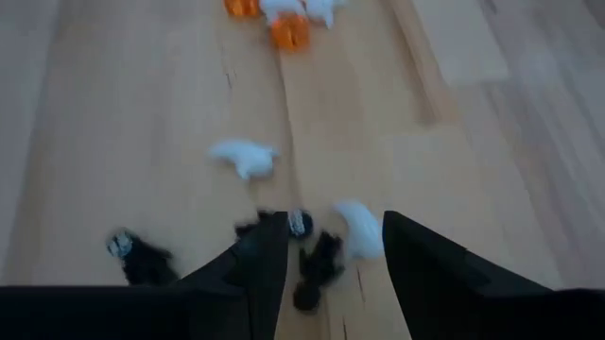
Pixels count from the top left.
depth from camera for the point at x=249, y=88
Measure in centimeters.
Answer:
17.7 cm
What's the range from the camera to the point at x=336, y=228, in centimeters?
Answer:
14.7 cm
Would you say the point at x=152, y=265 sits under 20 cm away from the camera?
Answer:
yes
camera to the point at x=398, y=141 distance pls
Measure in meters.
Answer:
0.165 m
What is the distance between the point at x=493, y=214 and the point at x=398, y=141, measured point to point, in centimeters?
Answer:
5.9 cm
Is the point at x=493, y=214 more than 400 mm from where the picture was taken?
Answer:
no
